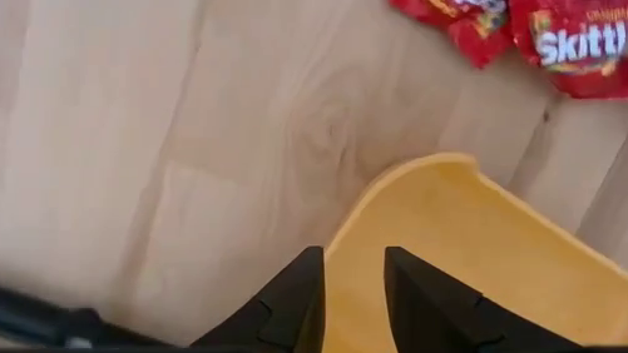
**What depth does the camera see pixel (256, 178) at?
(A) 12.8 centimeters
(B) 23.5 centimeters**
(B)

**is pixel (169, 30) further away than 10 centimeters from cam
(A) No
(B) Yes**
(B)

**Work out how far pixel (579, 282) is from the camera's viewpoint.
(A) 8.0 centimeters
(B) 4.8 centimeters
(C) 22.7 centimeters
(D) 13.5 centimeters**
(C)

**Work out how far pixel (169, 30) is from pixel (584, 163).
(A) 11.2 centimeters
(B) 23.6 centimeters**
(B)

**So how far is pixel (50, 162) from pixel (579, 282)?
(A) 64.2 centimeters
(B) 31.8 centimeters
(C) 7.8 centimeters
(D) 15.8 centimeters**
(B)

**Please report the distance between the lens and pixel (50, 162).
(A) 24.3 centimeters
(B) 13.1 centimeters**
(A)

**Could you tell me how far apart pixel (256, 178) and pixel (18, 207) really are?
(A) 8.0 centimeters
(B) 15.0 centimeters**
(B)

